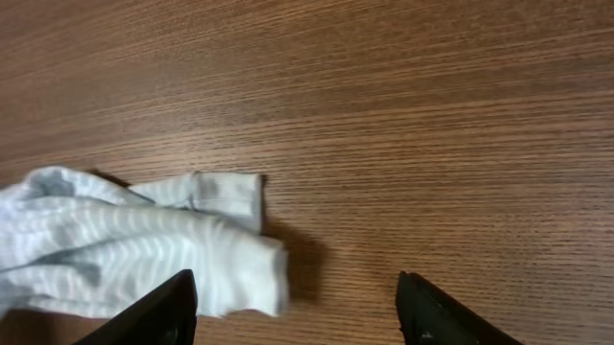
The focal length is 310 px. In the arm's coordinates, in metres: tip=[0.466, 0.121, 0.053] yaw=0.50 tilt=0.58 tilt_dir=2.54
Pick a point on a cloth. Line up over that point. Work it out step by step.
Cloth: pixel (99, 239)
Where the gripper would land: (340, 251)
Offset right in the image ≈ -0.154 m
Offset up in the image ≈ -0.002 m
Image right, in the arm's axes = (cos(yaw), sin(yaw)) = (cos(0.50), sin(0.50)) = (0.878, 0.479)
Image up, in the arm's axes = (-sin(yaw), cos(yaw)) = (-0.479, 0.878)
Move = offset right × image right + offset up × image up = -0.154 × (0.878, 0.479) + (-0.002) × (-0.479, 0.878) = (-0.134, -0.076) m
New position = tip + move = (0.466, 0.121) + (-0.134, -0.076) = (0.332, 0.045) m
Length of the move = √((-0.134)² + (-0.076)²) = 0.154 m
Lined up before moving (within 0.02 m)? 0.154 ≥ 0.02, so no
